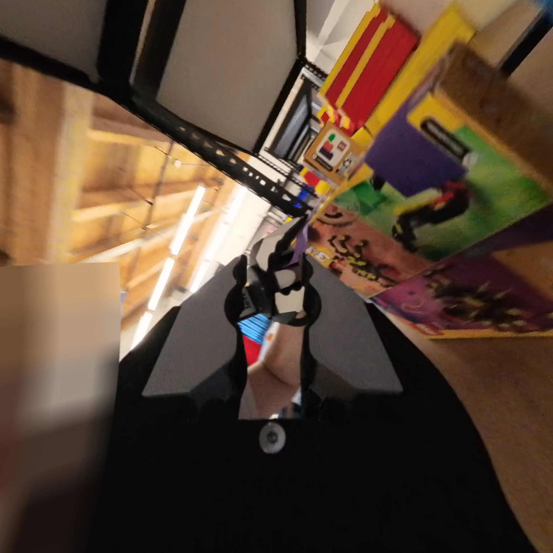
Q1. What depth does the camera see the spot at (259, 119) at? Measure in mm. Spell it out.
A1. One thousand three hundred forty millimetres.

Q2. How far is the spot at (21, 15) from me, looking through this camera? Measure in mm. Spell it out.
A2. Two hundred eighty-seven millimetres.

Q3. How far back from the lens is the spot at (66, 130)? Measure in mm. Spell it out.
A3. One thousand five hundred sixty-eight millimetres.

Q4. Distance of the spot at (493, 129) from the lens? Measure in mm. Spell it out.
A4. Eighty-eight millimetres.

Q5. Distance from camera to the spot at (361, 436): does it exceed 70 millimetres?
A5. No.

